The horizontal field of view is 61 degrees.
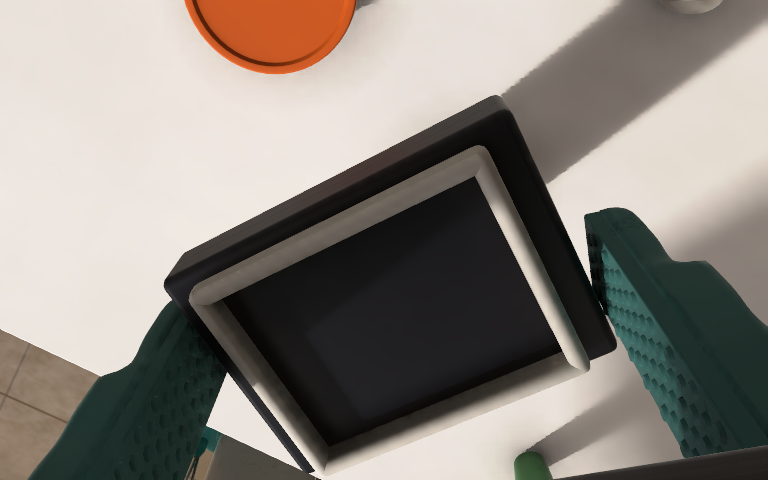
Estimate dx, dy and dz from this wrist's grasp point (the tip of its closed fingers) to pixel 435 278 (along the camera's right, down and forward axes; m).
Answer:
(0.007, -0.004, -0.019)

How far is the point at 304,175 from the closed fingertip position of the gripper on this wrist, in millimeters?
329

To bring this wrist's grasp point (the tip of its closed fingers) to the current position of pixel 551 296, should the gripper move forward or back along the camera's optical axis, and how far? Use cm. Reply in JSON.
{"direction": "back", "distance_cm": 2.6}

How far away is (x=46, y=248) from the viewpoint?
0.499 m

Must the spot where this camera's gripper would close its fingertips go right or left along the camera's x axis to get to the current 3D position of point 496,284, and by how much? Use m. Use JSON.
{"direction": "right", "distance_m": 0.020}

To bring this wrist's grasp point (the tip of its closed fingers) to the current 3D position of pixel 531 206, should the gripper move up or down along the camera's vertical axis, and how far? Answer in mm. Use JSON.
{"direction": "up", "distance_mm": 18}

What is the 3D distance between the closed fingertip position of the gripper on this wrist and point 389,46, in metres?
0.312

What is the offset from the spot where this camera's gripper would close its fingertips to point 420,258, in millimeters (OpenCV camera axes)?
(4, -8, -21)

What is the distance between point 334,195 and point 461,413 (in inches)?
2.14

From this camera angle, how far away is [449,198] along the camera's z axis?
0.412 ft

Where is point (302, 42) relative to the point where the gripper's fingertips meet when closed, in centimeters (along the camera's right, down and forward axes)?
(-5.3, -13.2, 24.2)

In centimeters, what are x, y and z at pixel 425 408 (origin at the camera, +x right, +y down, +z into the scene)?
(0.9, 3.8, 14.5)

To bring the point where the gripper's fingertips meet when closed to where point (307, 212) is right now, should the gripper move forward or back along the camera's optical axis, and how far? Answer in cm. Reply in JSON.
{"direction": "back", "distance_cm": 2.4}

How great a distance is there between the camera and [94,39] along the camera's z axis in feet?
1.420

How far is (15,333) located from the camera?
0.532 m

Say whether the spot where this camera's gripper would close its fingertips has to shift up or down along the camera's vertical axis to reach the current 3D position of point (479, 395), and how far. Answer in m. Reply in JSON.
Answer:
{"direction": "down", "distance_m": 0.022}

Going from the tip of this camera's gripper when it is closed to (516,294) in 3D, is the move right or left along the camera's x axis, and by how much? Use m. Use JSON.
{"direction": "right", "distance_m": 0.024}

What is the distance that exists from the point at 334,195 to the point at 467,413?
0.055 m

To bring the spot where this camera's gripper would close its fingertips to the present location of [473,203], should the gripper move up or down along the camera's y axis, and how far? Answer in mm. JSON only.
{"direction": "up", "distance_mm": 19}

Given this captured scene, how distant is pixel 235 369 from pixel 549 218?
0.075 meters
